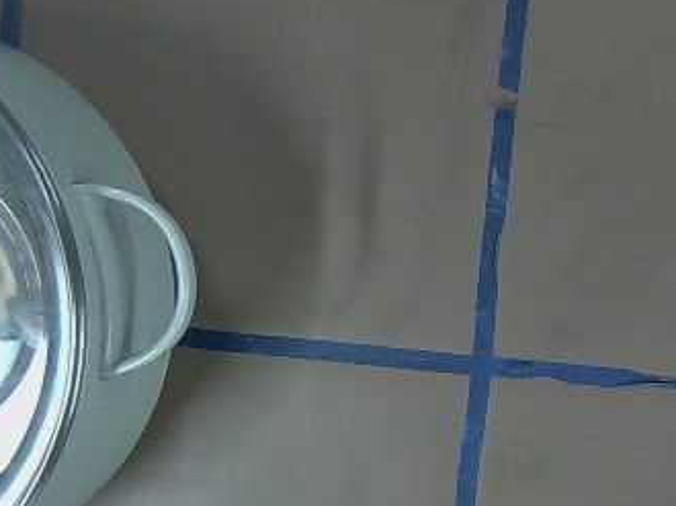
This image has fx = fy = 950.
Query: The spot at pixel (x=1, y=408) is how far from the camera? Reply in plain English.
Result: The distance between the lens and the spot at pixel (x=1, y=408) is 44.6 cm.
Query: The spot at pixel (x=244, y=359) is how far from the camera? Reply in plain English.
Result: The distance between the lens and the spot at pixel (x=244, y=359) is 47.8 cm.
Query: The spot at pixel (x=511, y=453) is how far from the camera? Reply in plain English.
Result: The distance between the lens and the spot at pixel (x=511, y=453) is 46.6 cm.
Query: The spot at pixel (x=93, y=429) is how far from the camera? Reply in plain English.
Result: The distance between the lens and the spot at pixel (x=93, y=429) is 38.2 cm.
